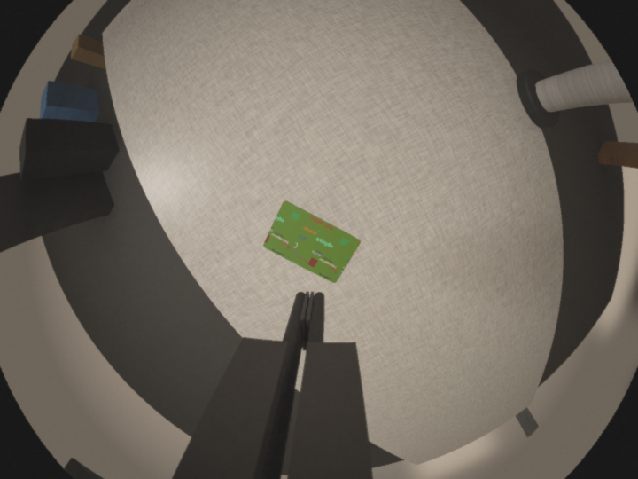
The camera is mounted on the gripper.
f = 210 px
The card at (x=310, y=242) sits 21 cm from the camera.
The nearer to the camera, of the surface at (x=200, y=292) and the surface at (x=268, y=197), is the surface at (x=268, y=197).
Between the surface at (x=438, y=36) and the surface at (x=147, y=194), the one more in the foreground is the surface at (x=438, y=36).
The range from the camera to the surface at (x=141, y=84) is 17 cm.
Of the surface at (x=439, y=449) and the surface at (x=236, y=240), the one in front from the camera's view is the surface at (x=236, y=240).
